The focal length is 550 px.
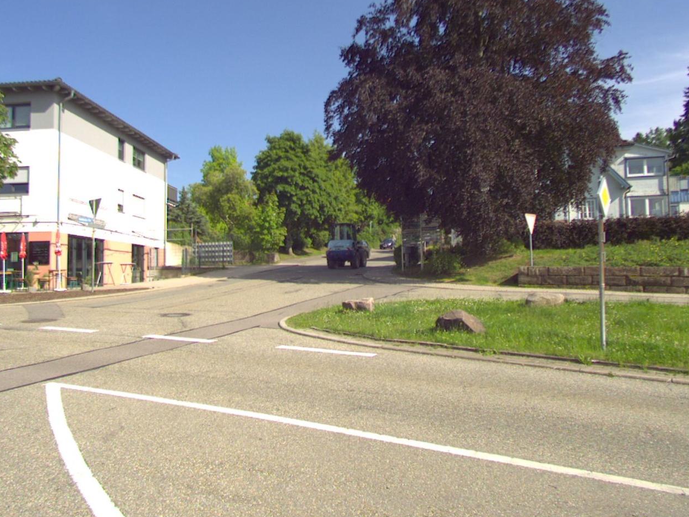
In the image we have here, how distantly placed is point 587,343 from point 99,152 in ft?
84.4

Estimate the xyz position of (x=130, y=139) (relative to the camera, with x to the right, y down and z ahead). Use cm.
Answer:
(-1252, -678, 3092)

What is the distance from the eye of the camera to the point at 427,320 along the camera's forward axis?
11.8 metres

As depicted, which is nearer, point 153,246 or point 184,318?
point 184,318

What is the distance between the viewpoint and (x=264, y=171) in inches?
1900

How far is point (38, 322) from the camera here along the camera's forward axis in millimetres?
13203

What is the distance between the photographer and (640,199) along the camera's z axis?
36921 millimetres

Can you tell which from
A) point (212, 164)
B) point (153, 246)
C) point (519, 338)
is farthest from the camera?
point (212, 164)

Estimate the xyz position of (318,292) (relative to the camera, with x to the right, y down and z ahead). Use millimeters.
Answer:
(-1022, 1263, 21298)

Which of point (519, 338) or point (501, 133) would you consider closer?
point (519, 338)

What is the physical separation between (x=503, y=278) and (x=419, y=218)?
17.8 feet

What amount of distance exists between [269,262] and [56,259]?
21213mm

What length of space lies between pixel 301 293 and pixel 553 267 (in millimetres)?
9816

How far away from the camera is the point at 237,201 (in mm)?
42811

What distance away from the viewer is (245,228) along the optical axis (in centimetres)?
4572

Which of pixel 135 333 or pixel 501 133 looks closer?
pixel 135 333

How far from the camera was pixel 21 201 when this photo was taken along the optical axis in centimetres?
2321

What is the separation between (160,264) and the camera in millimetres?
35477

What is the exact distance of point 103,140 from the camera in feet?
91.1

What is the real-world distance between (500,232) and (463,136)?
13.3 feet

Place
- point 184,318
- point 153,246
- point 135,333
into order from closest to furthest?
point 135,333, point 184,318, point 153,246

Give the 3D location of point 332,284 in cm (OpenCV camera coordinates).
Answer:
(-57, 114, 2463)

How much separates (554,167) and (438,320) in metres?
13.7
